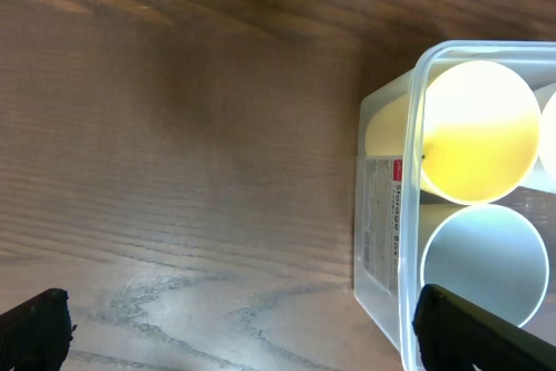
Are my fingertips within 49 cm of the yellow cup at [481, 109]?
Yes.
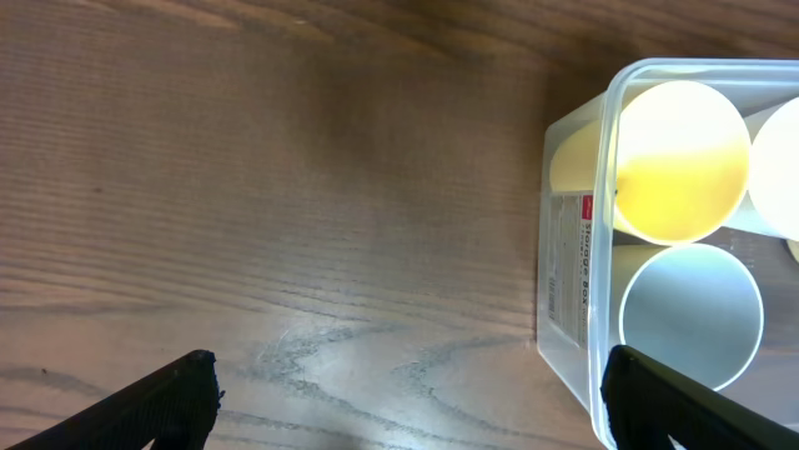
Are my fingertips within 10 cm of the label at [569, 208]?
No.
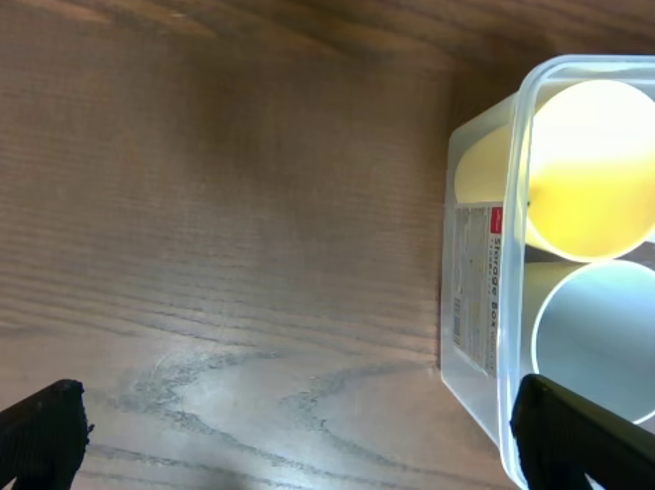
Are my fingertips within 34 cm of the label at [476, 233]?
Yes.
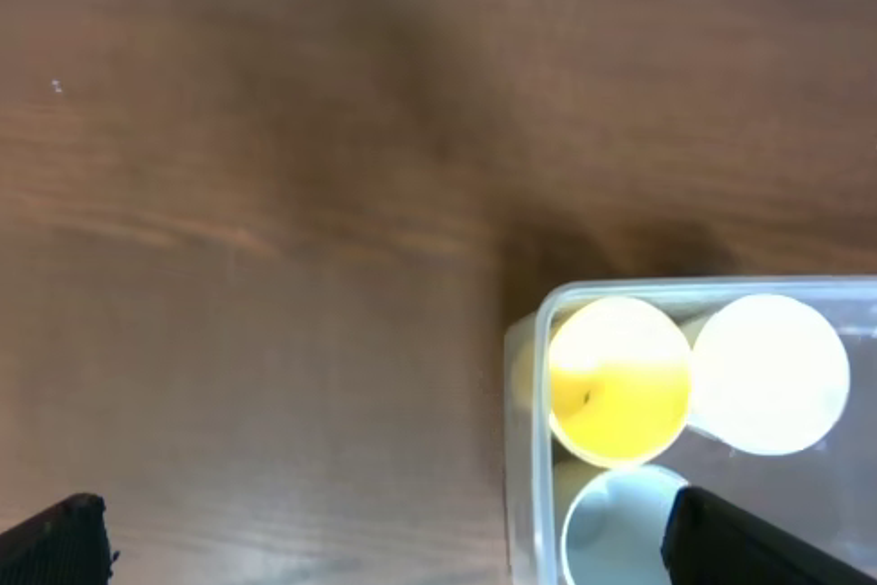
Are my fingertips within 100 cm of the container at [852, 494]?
Yes.
